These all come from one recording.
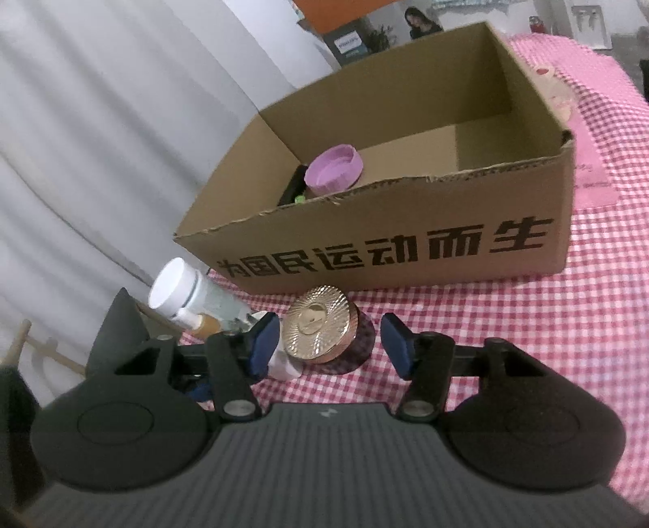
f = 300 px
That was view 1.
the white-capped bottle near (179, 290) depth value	22 centimeters
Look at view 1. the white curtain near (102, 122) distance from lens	90 centimeters
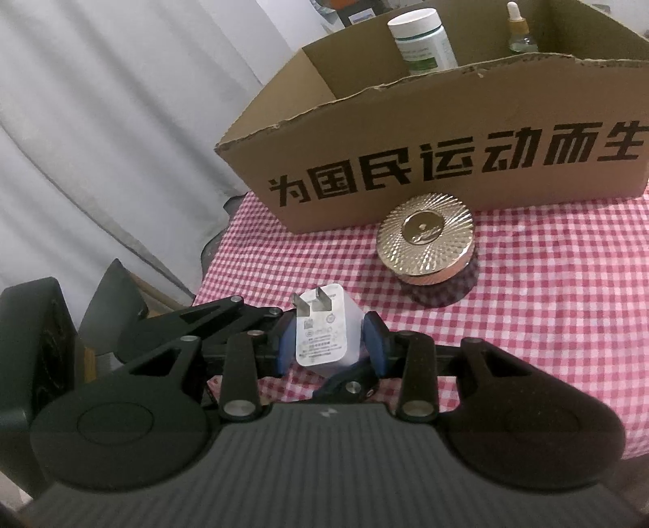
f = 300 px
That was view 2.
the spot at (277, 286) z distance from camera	26 centimeters
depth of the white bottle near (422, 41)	23 centimeters
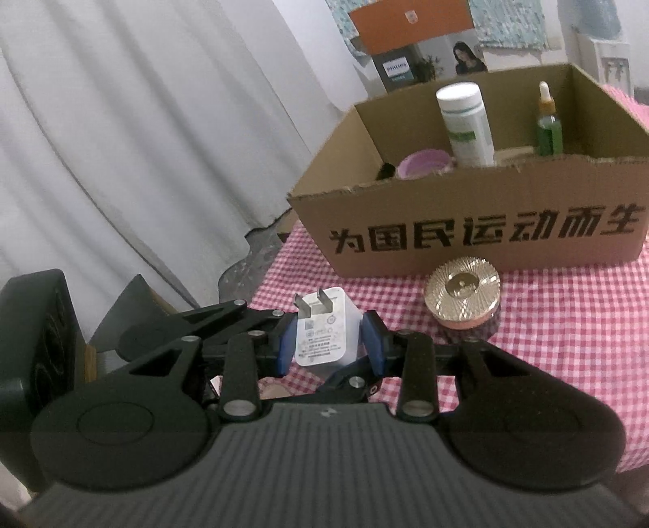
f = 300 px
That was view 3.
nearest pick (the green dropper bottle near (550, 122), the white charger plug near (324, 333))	the white charger plug
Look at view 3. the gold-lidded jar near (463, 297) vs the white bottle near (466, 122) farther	the white bottle
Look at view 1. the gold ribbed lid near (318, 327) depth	20 centimeters
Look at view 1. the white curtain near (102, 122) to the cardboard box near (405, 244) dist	131 centimeters
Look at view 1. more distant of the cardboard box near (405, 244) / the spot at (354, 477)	the cardboard box near (405, 244)
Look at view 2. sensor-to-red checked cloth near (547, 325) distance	13 centimeters
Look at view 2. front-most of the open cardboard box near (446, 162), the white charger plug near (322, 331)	the white charger plug
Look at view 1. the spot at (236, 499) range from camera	3 centimeters
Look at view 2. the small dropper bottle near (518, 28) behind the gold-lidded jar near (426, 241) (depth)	3 centimeters
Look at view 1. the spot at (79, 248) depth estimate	83 centimeters
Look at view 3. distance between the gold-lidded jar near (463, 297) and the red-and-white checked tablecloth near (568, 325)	10 centimeters
